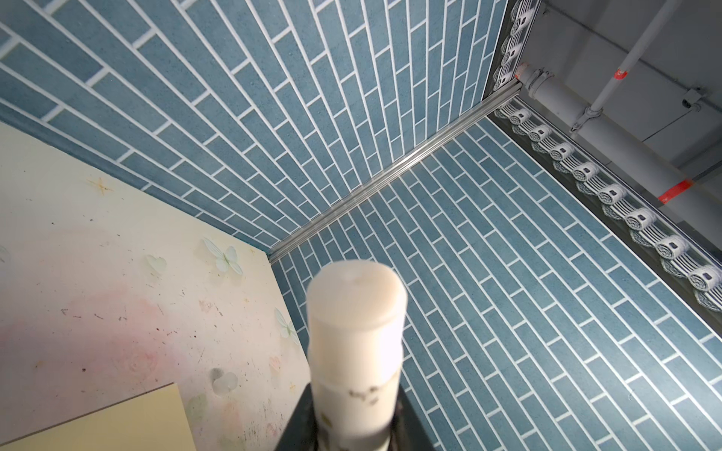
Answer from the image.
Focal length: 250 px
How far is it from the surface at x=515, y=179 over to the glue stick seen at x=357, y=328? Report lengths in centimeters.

85.0

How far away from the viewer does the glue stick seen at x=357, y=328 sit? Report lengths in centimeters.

5.1

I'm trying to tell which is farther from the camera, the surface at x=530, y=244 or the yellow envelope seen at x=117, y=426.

surface at x=530, y=244

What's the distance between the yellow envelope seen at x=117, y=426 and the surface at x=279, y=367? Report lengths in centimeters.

32.5

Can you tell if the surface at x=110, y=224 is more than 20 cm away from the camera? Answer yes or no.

Yes.

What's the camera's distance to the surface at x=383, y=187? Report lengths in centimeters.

83.3

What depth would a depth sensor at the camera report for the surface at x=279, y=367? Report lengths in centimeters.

56.0

